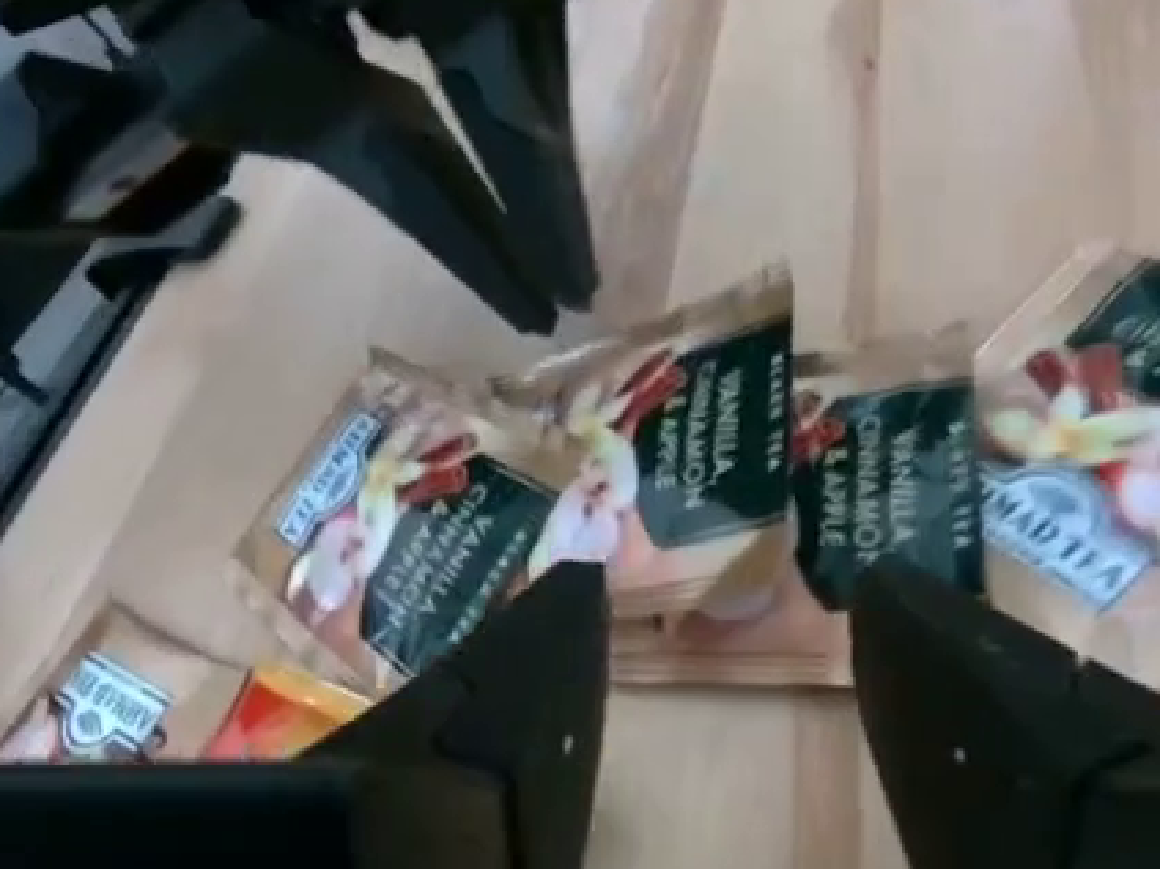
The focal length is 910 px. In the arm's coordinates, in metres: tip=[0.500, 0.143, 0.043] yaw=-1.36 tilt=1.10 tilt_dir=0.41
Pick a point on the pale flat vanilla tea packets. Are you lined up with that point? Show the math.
Pale flat vanilla tea packets: at (667, 483)
Going straight down, the gripper lands at: (816, 714)
Offset right in the picture: about -0.018 m
Offset up in the picture: about 0.039 m
Picture right, in the arm's axes = (cos(yaw), sin(yaw)) = (cos(-1.36), sin(-1.36)) = (0.209, -0.978)
Picture up, in the arm's axes = (-sin(yaw), cos(yaw)) = (0.978, 0.209)
Move = offset right * picture right + offset up * picture up = -0.018 * (0.209, -0.978) + 0.039 * (0.978, 0.209) = (0.034, 0.026) m
Goal = tip + move = (0.500, 0.143) + (0.034, 0.026) = (0.534, 0.169) m
Length of the move = sqrt(0.034^2 + 0.026^2) = 0.043 m
Lined up (within 0.02 m)? 0.043 >= 0.02, so no
